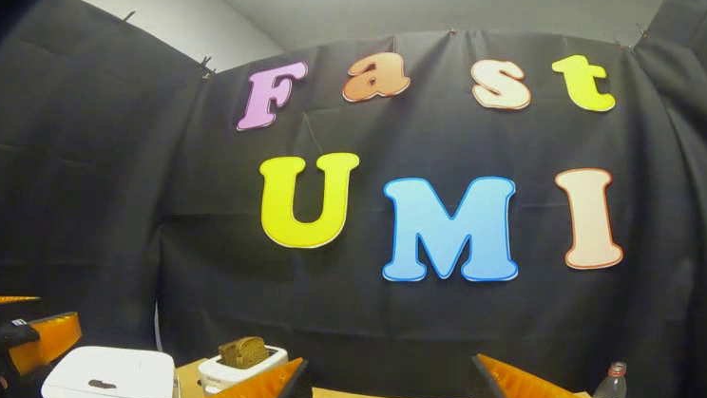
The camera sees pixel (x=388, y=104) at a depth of 34.8 inches.
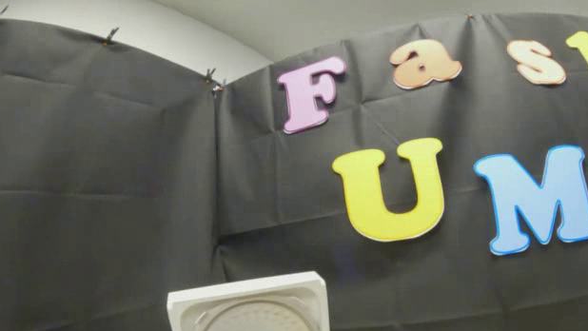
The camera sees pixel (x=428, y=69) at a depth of 36.5 inches.
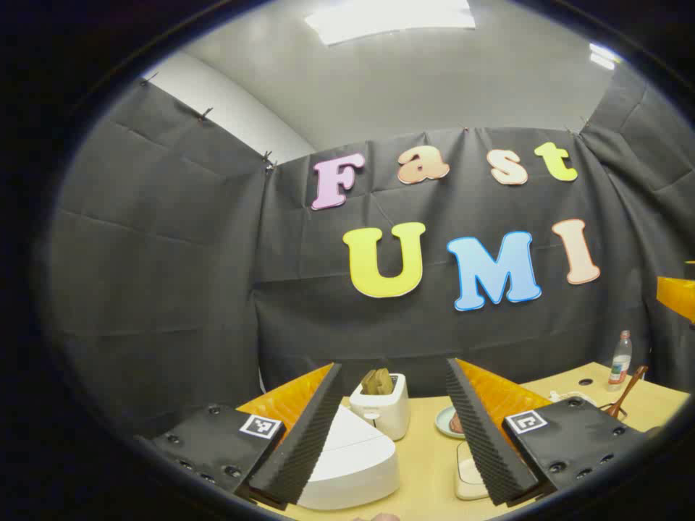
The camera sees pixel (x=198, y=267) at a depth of 33.9 inches.
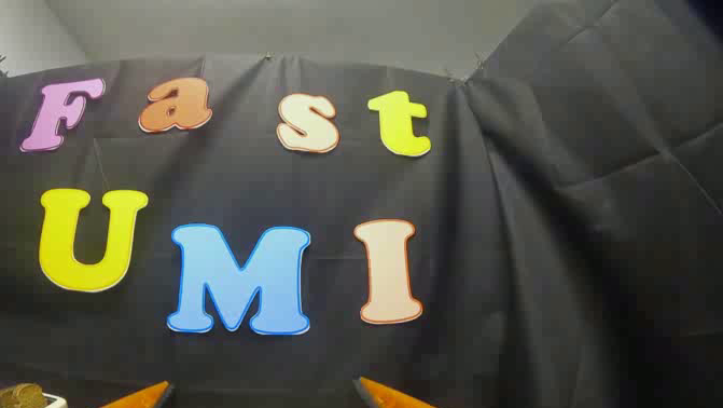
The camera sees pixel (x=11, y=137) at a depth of 25.3 inches.
